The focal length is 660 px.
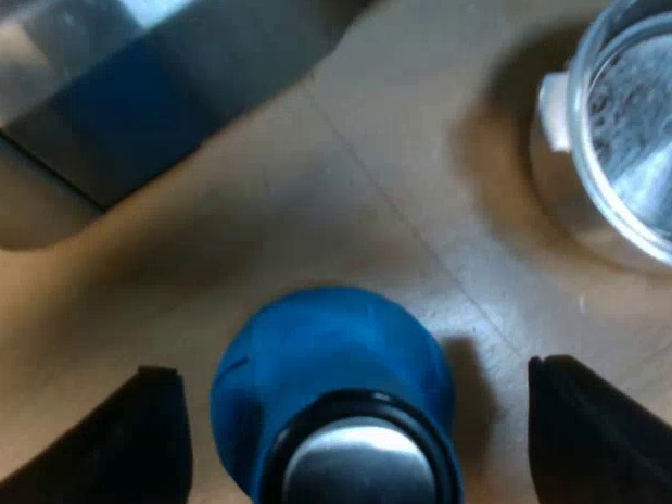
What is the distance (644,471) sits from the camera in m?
0.079

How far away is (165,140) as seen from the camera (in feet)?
0.405

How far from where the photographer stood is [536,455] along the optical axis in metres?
0.116

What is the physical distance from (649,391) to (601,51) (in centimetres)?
7.7

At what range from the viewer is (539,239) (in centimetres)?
15.2

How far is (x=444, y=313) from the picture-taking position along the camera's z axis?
0.150 m

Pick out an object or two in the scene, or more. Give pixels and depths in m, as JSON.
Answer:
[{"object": "blue tamper", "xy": [332, 369], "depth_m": 0.101}]

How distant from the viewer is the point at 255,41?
0.117m

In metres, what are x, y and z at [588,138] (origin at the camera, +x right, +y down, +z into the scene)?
(0.044, -0.020, 0.116)

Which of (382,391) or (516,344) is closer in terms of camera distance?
(382,391)

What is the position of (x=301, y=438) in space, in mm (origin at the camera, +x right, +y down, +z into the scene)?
(-4, 22, 78)

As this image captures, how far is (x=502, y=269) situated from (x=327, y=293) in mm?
42

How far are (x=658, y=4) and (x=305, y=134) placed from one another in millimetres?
75

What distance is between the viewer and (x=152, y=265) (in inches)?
5.76

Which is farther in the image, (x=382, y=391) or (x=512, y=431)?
(x=512, y=431)

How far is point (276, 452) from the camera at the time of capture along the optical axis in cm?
7.8

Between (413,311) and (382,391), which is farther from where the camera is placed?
(413,311)

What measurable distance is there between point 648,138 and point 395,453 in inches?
3.72
